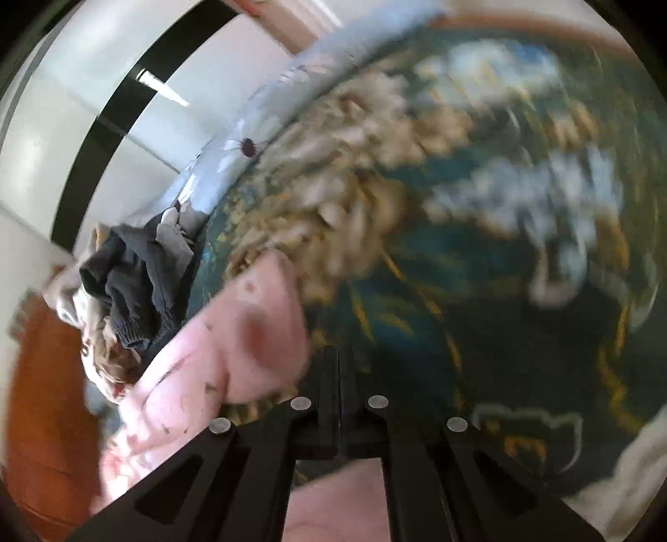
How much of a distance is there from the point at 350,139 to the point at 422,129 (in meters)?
0.10

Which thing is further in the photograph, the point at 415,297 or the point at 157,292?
the point at 157,292

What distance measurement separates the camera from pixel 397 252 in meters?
0.15

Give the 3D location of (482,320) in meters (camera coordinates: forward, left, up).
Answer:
(0.105, -0.070, -0.016)

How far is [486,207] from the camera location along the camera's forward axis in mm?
124

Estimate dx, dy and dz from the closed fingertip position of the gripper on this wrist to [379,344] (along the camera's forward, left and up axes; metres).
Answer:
(0.004, -0.024, 0.006)

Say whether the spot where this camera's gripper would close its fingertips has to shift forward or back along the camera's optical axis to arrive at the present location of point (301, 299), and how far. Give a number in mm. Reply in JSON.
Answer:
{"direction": "forward", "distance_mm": 58}

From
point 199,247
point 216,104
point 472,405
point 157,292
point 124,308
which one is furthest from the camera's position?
point 216,104

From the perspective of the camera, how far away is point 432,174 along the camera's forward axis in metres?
0.16

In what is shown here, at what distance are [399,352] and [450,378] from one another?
0.03 metres

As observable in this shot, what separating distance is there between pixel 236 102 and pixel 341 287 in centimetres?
162.2

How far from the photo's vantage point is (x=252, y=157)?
418 millimetres

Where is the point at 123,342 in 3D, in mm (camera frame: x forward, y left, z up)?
(248, 276, -73)

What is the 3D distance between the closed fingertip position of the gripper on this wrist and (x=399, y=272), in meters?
0.06

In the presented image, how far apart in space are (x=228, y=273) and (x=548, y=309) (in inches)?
11.87

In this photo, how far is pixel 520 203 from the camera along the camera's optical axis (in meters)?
0.11

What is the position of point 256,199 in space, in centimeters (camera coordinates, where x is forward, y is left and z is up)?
(33.4, 10.7, 12.2)

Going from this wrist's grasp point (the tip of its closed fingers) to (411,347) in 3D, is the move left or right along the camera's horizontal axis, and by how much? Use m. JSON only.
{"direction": "right", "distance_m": 0.038}

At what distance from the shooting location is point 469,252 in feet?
0.40

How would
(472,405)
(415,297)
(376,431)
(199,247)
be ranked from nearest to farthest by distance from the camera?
(376,431) → (472,405) → (415,297) → (199,247)

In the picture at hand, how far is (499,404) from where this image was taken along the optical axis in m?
0.08

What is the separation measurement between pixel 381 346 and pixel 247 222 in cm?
25.6

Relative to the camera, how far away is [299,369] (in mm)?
157

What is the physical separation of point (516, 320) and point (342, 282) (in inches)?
4.31

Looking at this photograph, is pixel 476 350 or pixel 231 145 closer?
pixel 476 350

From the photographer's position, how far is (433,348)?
0.375 feet

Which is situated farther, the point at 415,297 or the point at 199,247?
the point at 199,247
